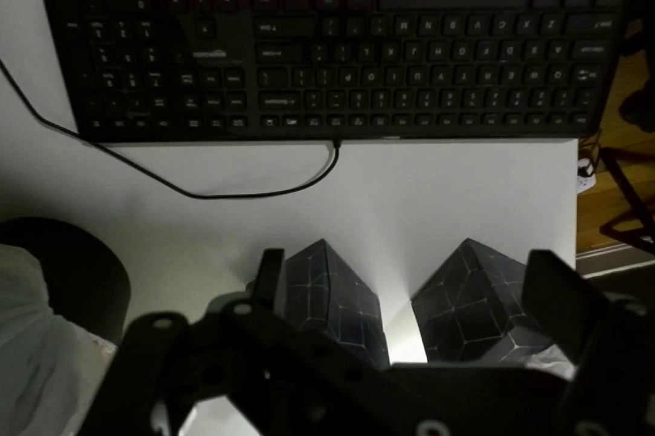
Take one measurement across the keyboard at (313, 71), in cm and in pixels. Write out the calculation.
Actual size ≈ 45.1 cm
Edges: (62, 71), (614, 71)
Apparent size = 614 − 62 = 552 px
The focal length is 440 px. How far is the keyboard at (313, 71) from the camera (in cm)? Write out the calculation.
Depth = focal length × actual size ÷ apparent size = 440 × 45.1 ÷ 552 = 35.9 cm
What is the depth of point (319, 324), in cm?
37.9
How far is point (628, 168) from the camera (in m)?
1.243
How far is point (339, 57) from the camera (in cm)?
35.7
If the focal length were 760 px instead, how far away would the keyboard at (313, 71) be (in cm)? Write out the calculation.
Depth = focal length × actual size ÷ apparent size = 760 × 45.1 ÷ 552 = 62.1 cm
